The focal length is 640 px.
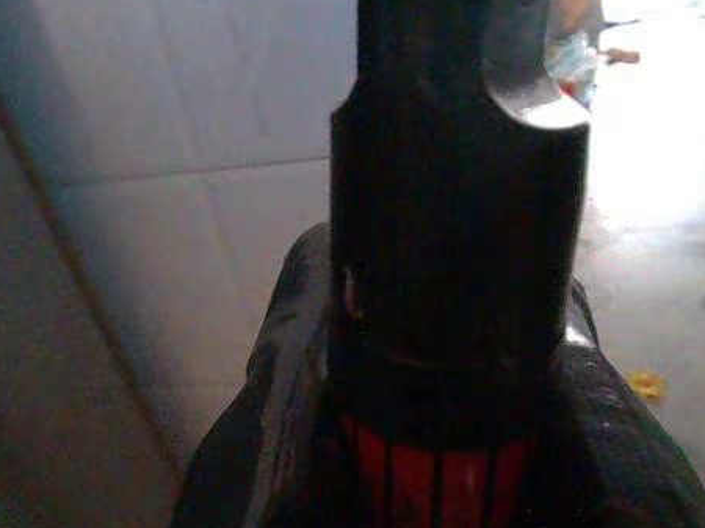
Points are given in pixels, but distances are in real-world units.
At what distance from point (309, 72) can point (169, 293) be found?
26.9 centimetres

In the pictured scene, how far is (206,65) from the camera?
1.666 feet

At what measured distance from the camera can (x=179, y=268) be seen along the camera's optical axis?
2.019 feet

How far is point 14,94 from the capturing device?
22.22 inches

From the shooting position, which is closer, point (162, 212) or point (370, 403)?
point (370, 403)

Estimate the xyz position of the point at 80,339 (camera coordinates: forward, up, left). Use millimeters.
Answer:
(520, -61, 218)

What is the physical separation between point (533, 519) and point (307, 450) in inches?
0.94

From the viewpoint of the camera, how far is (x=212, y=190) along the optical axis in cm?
56.3

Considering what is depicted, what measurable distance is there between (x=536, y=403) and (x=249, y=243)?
1.748ft

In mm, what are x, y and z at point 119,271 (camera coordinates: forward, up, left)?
(635, -8, 227)

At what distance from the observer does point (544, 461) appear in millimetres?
62

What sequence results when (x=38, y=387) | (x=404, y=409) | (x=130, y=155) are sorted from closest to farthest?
(x=404, y=409) < (x=38, y=387) < (x=130, y=155)

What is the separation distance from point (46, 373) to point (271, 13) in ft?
1.031

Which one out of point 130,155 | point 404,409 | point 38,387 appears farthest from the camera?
point 130,155

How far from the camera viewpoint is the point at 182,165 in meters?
0.558

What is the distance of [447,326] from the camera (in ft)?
0.183

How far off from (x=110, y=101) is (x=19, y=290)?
177 mm

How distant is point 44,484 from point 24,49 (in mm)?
348

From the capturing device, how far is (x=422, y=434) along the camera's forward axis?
2.36 inches

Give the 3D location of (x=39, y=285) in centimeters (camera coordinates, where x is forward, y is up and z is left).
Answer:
(48.5, -1.7, 23.3)

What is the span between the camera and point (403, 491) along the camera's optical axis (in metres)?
0.063

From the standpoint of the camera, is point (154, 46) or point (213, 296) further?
point (213, 296)

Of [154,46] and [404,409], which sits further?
[154,46]
